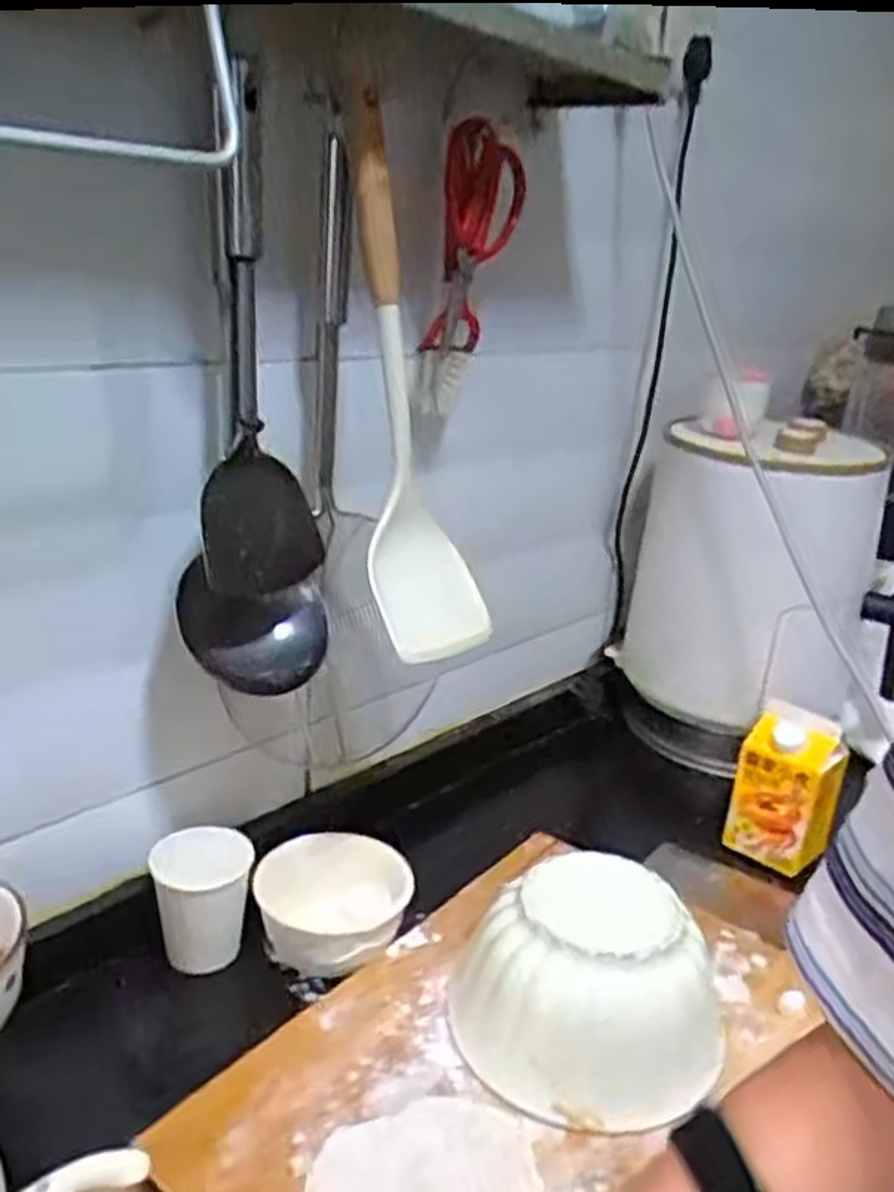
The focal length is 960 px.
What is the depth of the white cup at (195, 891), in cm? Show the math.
Edges: (204, 825), (203, 975)
Actual size ≈ 11.1 cm
Apparent size = √((204 - 203)² + (975 - 825)²) = 150 px
Depth = focal length · actual size / apparent size = 960 · 11.1 / 150 = 71.0 cm
